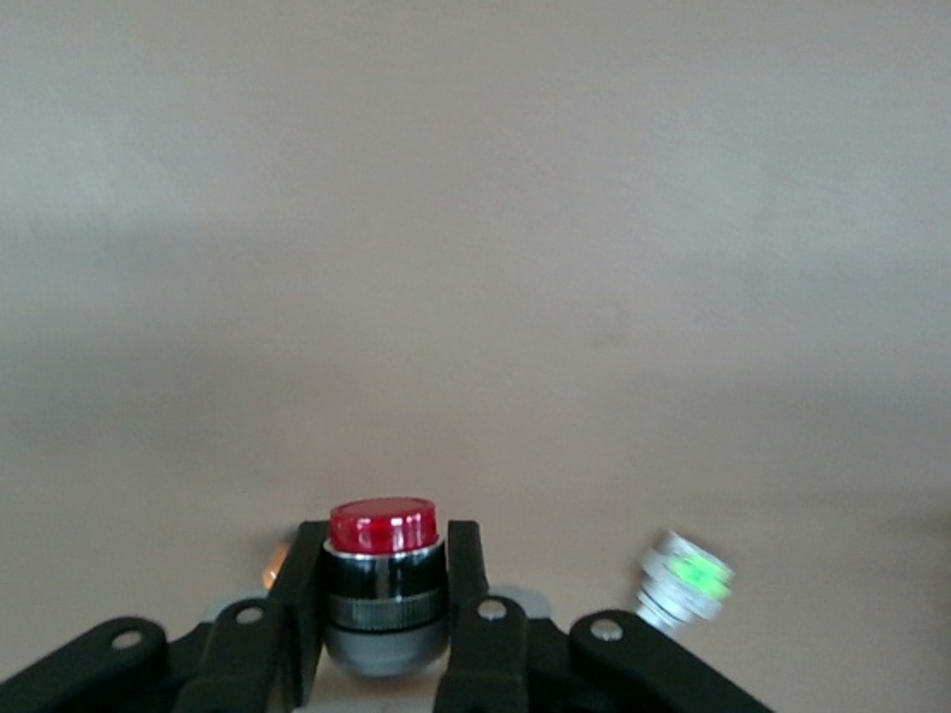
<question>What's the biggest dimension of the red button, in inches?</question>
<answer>0.9 in</answer>
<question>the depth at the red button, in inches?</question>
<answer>5.2 in</answer>
